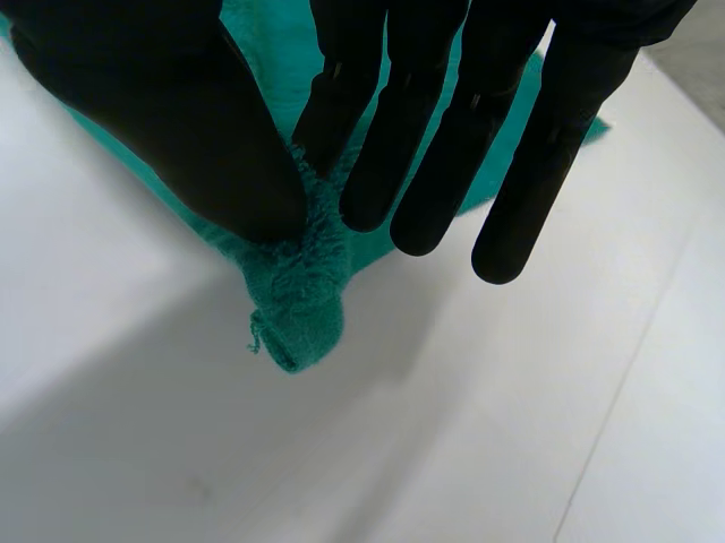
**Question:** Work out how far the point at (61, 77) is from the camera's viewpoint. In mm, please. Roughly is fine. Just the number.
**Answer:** 52

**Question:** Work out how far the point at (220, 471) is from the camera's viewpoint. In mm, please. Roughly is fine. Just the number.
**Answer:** 147

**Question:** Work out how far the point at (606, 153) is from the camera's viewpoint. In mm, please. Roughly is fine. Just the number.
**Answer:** 366

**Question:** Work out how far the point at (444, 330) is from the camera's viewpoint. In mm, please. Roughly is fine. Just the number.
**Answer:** 213

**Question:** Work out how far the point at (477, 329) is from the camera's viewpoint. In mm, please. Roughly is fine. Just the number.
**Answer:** 222

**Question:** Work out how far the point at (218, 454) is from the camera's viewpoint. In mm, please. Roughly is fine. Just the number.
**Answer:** 149

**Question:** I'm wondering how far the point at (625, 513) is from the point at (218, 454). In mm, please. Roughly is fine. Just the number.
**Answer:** 192

